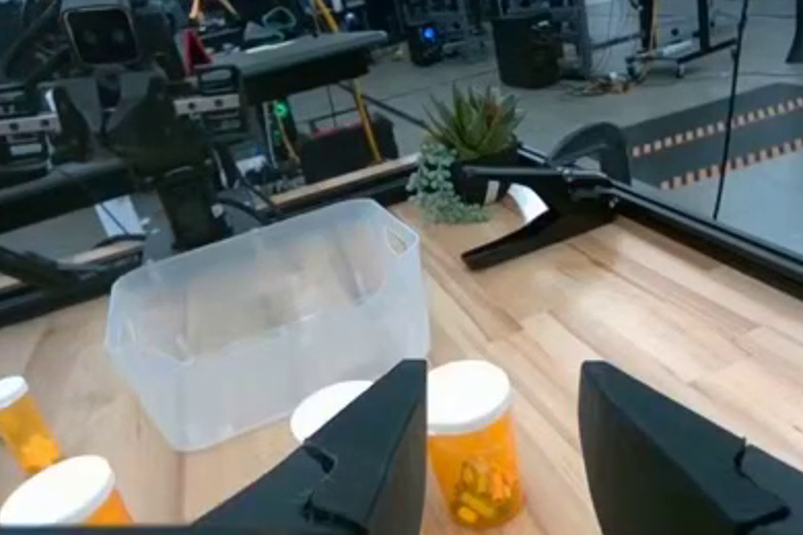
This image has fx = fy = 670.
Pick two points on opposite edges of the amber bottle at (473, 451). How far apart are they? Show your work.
Physical span ≈ 7.7 cm
Endpoints: (464, 362), (482, 527)
Apparent span = √((482 - 464)² + (527 - 362)²) = 166 px
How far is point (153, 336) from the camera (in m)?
0.478
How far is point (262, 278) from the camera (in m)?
0.518
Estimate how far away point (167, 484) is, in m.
0.383
